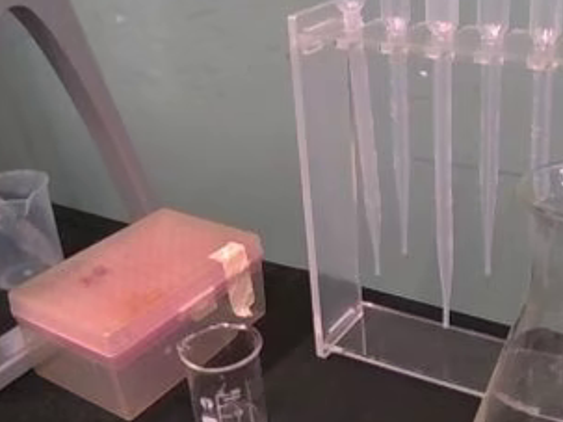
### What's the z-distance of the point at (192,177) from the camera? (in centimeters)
Its depth is about 93.7 centimeters.

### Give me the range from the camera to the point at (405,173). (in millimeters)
Roughly 364 millimeters from the viewpoint.

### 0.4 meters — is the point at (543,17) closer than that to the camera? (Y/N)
Y

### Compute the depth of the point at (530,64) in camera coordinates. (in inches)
Estimated at 11.4 inches.

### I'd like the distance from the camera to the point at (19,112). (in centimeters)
I'd estimate 111.3 centimeters.

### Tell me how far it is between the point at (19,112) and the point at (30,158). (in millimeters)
roughly 74 millimeters

